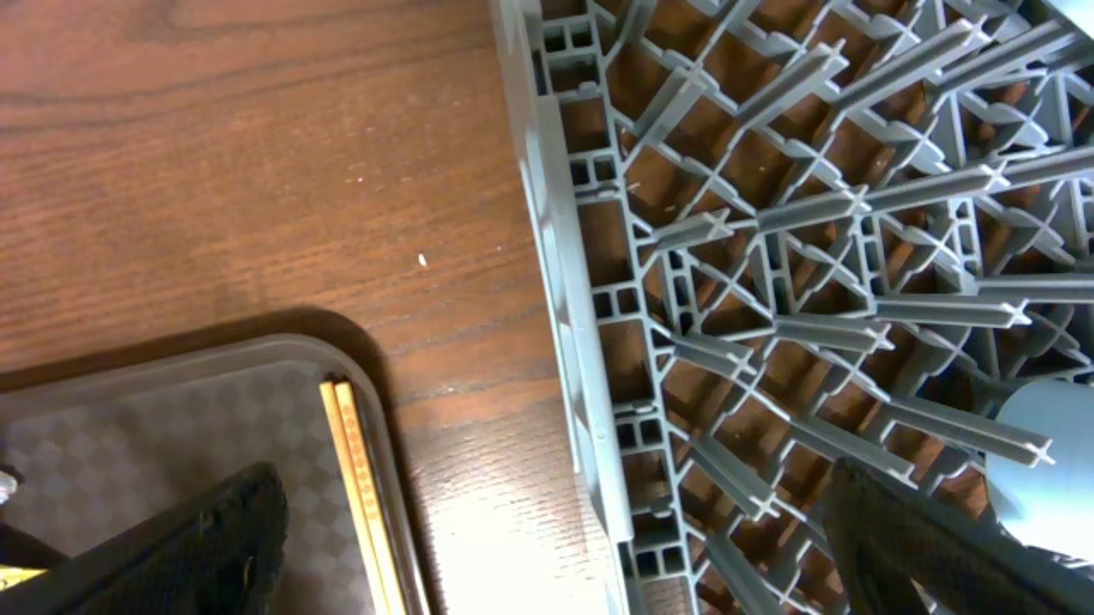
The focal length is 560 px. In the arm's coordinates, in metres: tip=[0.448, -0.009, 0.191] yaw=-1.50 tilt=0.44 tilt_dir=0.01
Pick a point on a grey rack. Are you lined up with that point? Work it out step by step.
Grey rack: at (963, 50)
Where the gripper would land: (532, 377)
Offset right in the picture ≈ 0.160 m
Offset up in the picture ≈ 0.133 m
Picture right, in the arm's axes = (cos(yaw), sin(yaw)) = (cos(-1.50), sin(-1.50)) = (0.071, -0.997)
Picture up, in the arm's axes = (-sin(yaw), cos(yaw)) = (0.997, 0.071)
Move = offset right * picture right + offset up * picture up = 0.160 * (0.071, -0.997) + 0.133 * (0.997, 0.071) = (0.144, -0.150) m
New position = tip + move = (0.448, -0.009) + (0.144, -0.150) = (0.592, -0.159) m
Distance to move = sqrt(0.144^2 + (-0.150)^2) = 0.208 m
Lined up (within 0.02 m)? 0.208 >= 0.02, so no
